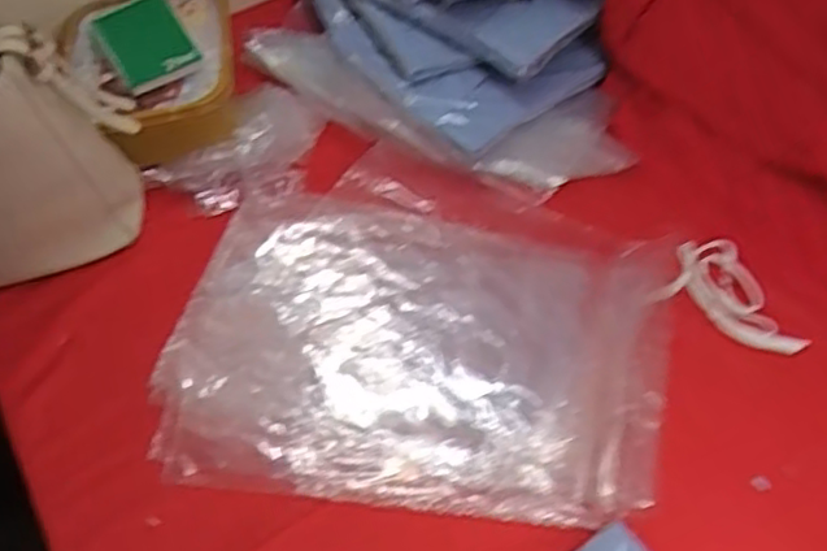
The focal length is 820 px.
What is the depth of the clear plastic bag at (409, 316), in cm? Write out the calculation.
Opposite edges: (149, 378), (666, 374)
Real size ≈ 42.8 cm
Size in the image = √((666 - 149)² + (378 - 374)²) = 517 px
Distance from the camera = focal length · real size / size in the image = 820 · 42.8 / 517 = 67.9 cm
